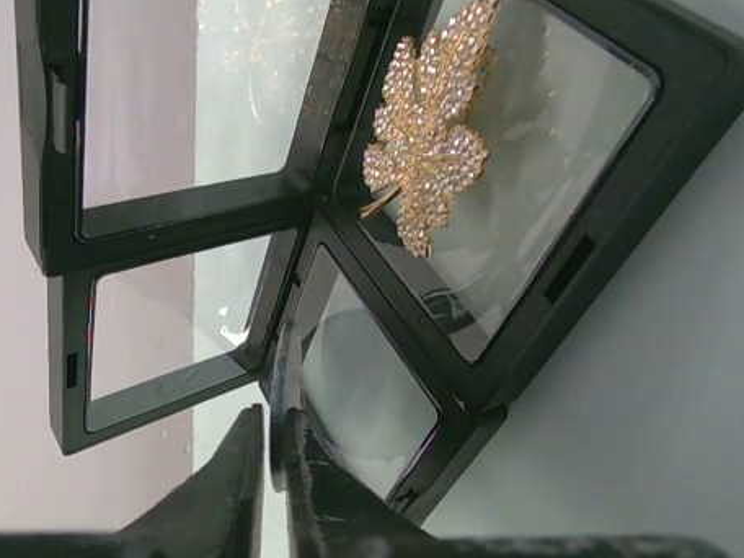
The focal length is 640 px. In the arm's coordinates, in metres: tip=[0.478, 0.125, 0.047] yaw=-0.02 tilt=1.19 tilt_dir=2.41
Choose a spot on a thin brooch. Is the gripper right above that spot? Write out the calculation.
Thin brooch: pixel (428, 157)
Going straight down, the gripper lands at: (358, 401)
Gap right in the image ≈ 0.035 m
Gap up in the image ≈ 0.058 m
Image right, in the arm's axes = (cos(yaw), sin(yaw)) = (cos(-0.02), sin(-0.02)) = (1.000, -0.020)
Image up, in the arm's axes = (-sin(yaw), cos(yaw)) = (0.020, 1.000)
Move = gap right × image right + gap up × image up = 0.035 × (1.000, -0.020) + 0.058 × (0.020, 1.000) = (0.036, 0.057) m
Goal = tip + move = (0.478, 0.125) + (0.036, 0.057) = (0.514, 0.182) m
Distance to move = √(0.036² + 0.057²) = 0.067 m
Lined up (within 0.02 m)? 0.067 ≥ 0.02, so no
